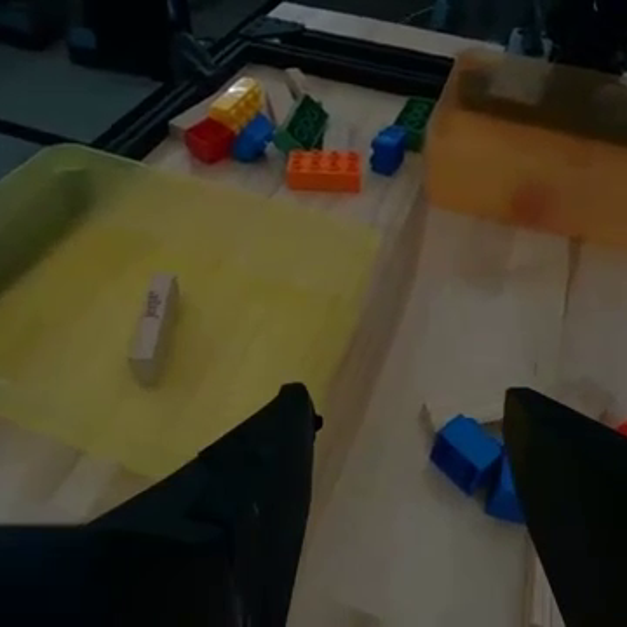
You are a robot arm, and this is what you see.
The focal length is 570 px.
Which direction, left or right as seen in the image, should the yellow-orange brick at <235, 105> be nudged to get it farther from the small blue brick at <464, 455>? Left.
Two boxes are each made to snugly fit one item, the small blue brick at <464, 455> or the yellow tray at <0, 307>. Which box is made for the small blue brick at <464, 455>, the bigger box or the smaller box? The smaller box.
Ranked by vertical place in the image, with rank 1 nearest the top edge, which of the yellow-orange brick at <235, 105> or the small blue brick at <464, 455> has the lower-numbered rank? The yellow-orange brick.
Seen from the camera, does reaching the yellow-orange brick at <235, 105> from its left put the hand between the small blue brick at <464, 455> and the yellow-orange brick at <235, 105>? No.
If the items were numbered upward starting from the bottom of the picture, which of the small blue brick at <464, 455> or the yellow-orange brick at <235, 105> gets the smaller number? The small blue brick.
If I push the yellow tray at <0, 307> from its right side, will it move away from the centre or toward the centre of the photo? Away from the centre.
